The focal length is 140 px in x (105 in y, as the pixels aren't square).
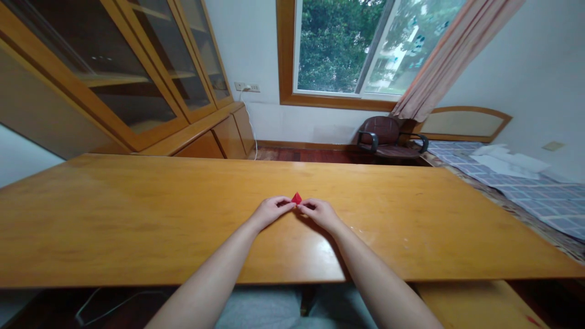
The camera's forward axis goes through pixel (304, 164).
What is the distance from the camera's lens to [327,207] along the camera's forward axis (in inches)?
15.15

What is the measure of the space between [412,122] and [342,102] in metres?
0.852

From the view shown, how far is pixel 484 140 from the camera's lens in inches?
70.52

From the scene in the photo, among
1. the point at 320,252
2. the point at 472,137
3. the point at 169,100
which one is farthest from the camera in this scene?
the point at 472,137

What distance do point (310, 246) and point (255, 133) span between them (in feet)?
5.850

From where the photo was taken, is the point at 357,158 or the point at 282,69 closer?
the point at 282,69

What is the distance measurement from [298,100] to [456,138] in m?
2.014

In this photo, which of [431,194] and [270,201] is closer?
[270,201]

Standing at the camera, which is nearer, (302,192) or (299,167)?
(302,192)

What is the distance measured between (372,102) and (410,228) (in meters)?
1.686

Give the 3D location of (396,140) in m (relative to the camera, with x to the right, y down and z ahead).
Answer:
(1.092, -0.381, 1.689)

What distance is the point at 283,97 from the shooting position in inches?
58.59

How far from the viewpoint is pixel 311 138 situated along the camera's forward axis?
6.293ft

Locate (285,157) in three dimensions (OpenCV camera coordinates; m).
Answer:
(-0.243, -0.113, 1.875)

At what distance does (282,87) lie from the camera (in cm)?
143.0

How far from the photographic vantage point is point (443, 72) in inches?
49.46

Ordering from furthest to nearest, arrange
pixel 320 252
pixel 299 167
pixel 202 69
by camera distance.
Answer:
pixel 202 69 → pixel 299 167 → pixel 320 252

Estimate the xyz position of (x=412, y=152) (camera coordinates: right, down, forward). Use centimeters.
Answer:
(111.8, -15.8, 148.0)

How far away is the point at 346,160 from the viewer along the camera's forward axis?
1.919 meters

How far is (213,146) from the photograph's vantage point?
1011mm

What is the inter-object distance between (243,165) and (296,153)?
1.338 metres

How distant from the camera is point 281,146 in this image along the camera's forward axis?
6.591 ft

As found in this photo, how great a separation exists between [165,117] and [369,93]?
1804 mm
